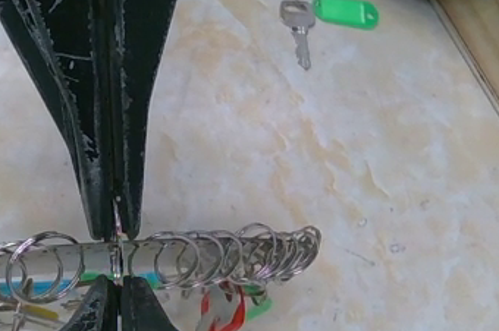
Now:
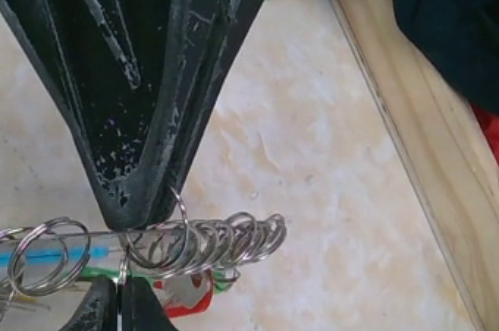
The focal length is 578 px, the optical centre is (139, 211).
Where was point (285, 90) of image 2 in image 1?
[393, 116]
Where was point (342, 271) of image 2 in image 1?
[468, 299]
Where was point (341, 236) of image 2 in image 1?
[465, 262]
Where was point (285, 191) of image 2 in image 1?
[397, 217]
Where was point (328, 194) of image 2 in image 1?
[447, 218]
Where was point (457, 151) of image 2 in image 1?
out of view
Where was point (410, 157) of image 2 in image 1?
out of view
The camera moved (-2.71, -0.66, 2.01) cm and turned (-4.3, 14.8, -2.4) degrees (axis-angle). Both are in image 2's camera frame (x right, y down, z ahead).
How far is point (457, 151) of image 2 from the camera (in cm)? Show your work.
Match in image 1: out of view, so can't triangulate
Depth ≈ 37.2 cm
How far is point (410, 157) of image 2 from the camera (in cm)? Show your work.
Match in image 1: out of view, so can't triangulate
Depth ≈ 40.2 cm
